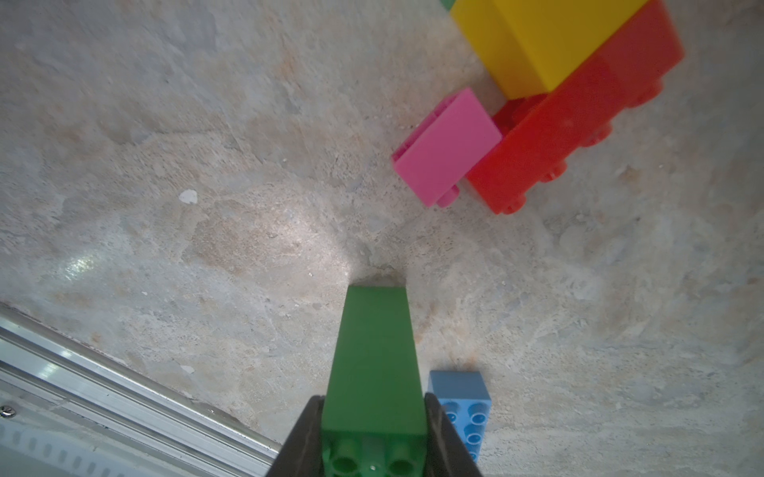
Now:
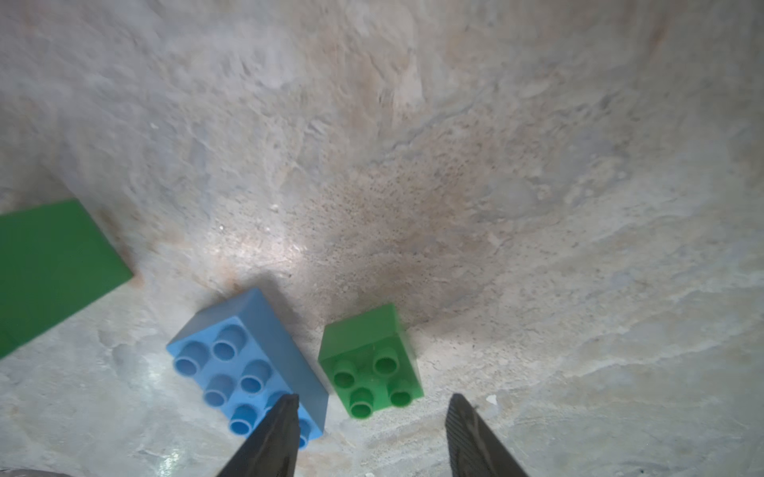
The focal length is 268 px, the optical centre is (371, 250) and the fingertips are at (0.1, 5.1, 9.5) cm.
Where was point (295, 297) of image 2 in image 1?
[496, 387]
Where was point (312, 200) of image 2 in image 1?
[549, 349]
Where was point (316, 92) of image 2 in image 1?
[594, 309]
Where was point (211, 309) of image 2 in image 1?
[444, 374]
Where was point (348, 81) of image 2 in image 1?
[612, 313]
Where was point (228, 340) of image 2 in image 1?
[484, 414]
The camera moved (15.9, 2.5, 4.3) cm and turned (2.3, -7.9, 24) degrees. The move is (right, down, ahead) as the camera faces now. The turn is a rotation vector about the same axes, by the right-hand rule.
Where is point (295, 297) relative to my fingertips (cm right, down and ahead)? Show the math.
In image 1: (496, 387)
Lens distortion: small
With the camera's turn undone = (496, 387) rotated by (-2.3, 7.9, -24) degrees = (601, 336)
Parallax in x = 601 - 295 = 306 px
Pixels from centre = 601 - 371 = 230 px
Depth = (focal length · move right - pixels from centre · move ahead) / parallax = (268 · 15.9 - 230 · 4.3) / 306 = (4261.2 - 989) / 306 = 3272.2 / 306 = 10.7 cm
Right of the camera ≈ -3.0 cm
Down from the camera ≈ 1.7 cm
Offset = (right, down, depth) - fingertips = (-3.0, 1.7, 10.7) - (0.1, 5.1, 9.5) = (-3.1, -3.4, 1.2) cm
Would closing now pinch that exact spot? no
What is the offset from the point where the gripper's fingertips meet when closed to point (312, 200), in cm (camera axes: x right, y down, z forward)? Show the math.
In image 1: (549, 349)
Lens distortion: small
With the camera's turn undone = (549, 349) rotated by (-2.3, 7.9, -24) degrees = (642, 273)
Parallax in x = 642 - 312 = 330 px
Pixels from centre = 642 - 371 = 271 px
Depth = (focal length · move right - pixels from centre · move ahead) / parallax = (268 · 15.9 - 271 · 4.3) / 330 = (4261.2 - 1165.3) / 330 = 3095.9 / 330 = 9.4 cm
Right of the camera ≈ -2.1 cm
Down from the camera ≈ -1.6 cm
Offset = (right, down, depth) - fingertips = (-2.1, -1.6, 9.4) - (0.1, 5.1, 9.5) = (-2.2, -6.7, -0.1) cm
Would closing now pinch that exact spot? no
